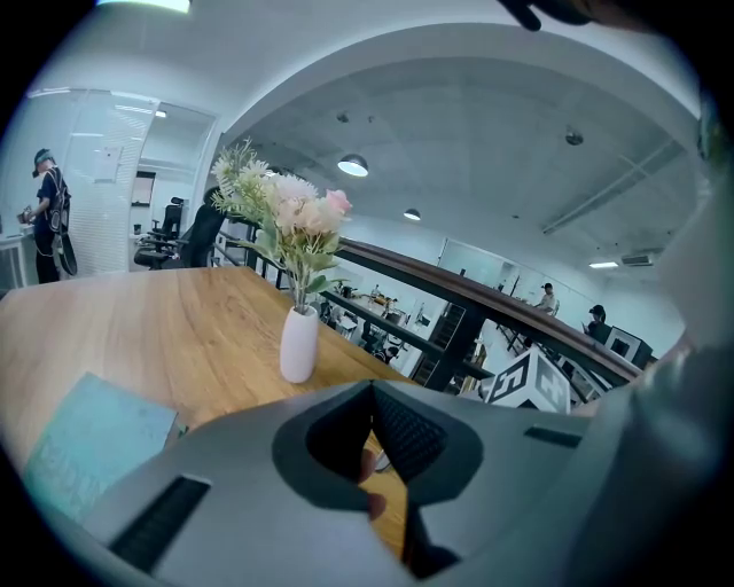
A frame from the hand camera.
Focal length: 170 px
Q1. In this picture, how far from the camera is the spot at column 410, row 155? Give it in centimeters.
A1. around 329.0 cm

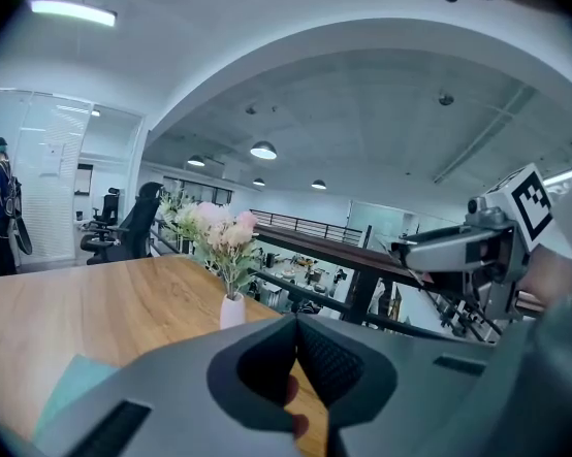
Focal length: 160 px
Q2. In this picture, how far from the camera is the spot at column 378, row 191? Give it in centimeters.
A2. around 475.7 cm

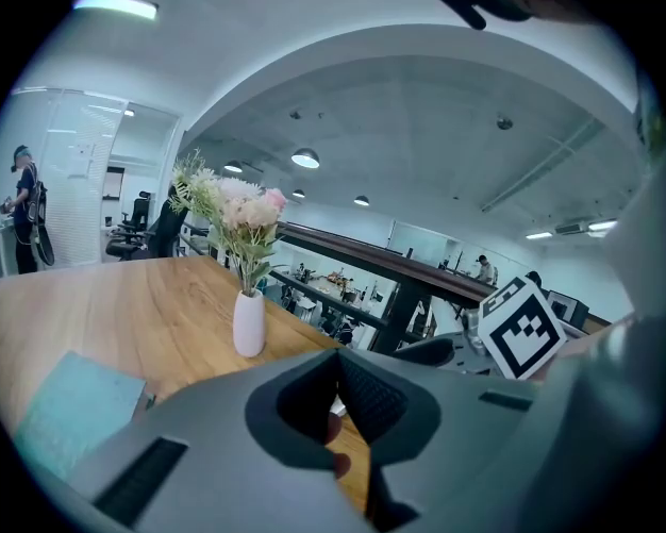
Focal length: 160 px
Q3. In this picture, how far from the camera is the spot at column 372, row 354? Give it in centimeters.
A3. around 9.4 cm

